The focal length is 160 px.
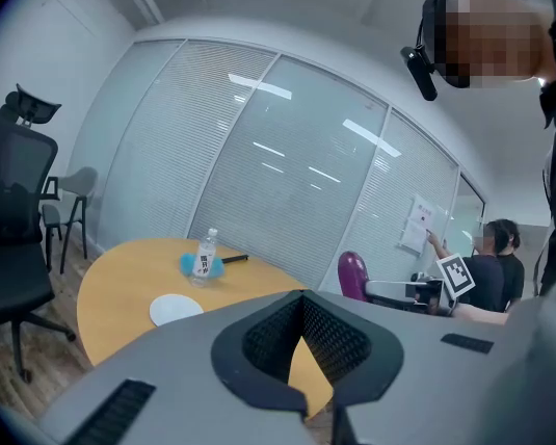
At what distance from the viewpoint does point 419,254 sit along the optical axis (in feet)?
3.686

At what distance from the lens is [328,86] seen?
0.999 meters

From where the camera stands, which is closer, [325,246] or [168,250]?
[168,250]

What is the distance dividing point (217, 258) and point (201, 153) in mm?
826

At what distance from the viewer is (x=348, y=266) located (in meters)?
0.236

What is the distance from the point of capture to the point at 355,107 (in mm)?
1010

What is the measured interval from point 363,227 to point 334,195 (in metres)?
0.345

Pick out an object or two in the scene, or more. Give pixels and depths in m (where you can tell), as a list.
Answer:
- table [123, 279]
- eggplant [353, 271]: 0.227 m

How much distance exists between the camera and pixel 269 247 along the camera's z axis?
3.771ft

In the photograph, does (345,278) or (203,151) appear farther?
(203,151)

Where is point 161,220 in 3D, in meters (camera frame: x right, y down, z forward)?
(-0.954, -0.001, 1.165)

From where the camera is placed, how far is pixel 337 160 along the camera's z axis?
1066 mm

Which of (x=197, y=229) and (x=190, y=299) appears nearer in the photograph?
(x=190, y=299)

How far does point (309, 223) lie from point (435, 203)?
1298 mm

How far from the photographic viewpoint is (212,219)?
1143mm

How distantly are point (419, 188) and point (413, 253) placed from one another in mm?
604

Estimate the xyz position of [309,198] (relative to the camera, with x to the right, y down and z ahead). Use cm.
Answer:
(22.3, -17.6, 110.3)

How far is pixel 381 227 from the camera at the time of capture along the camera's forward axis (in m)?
1.108
